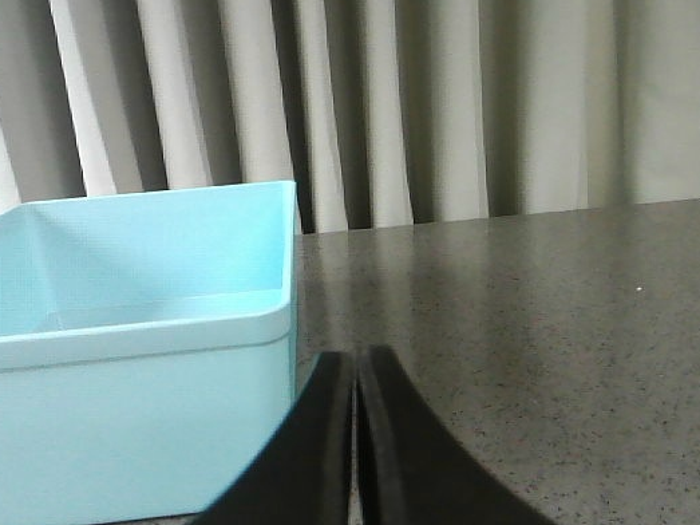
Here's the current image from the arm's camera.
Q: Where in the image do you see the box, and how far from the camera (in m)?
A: (113, 390), 0.29m
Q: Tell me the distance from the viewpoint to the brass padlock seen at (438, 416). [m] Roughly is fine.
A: I'd need a view that shows the brass padlock, and this one doesn't.
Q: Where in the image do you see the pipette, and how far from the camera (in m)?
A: I can't spot any pipette.
